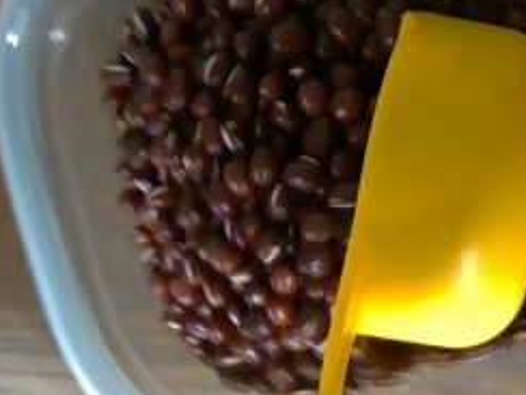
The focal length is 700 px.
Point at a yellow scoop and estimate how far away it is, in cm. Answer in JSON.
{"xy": [466, 117], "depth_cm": 11.1}
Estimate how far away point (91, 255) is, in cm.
15.4
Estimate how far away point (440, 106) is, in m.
0.111
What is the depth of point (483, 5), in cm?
12.9
